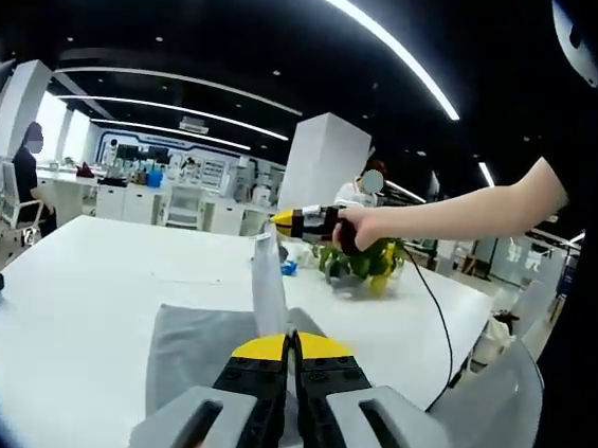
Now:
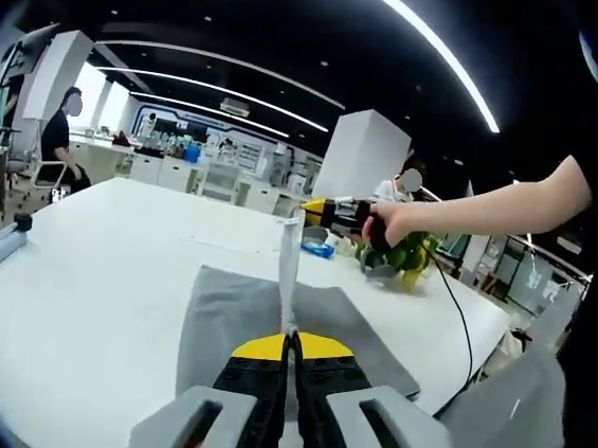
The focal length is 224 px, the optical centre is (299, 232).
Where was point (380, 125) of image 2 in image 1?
[338, 127]
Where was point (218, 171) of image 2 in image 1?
[181, 193]
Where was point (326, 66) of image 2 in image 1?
[278, 75]
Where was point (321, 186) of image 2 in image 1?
[285, 195]
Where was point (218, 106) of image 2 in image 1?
[178, 125]
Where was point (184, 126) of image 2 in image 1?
[146, 149]
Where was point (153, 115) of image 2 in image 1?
[115, 142]
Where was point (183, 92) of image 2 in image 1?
[143, 115]
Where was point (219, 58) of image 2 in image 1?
[176, 78]
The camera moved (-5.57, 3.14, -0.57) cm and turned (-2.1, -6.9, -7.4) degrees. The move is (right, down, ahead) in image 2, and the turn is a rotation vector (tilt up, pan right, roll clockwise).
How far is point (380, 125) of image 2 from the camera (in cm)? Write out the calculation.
Same point in image 1: (338, 127)
Lens distortion: too large to triangulate
Depth by eye: about 333.6 cm
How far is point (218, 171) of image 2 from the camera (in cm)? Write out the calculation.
Same point in image 1: (181, 193)
Lens distortion: too large to triangulate
Depth by eye: about 266.0 cm
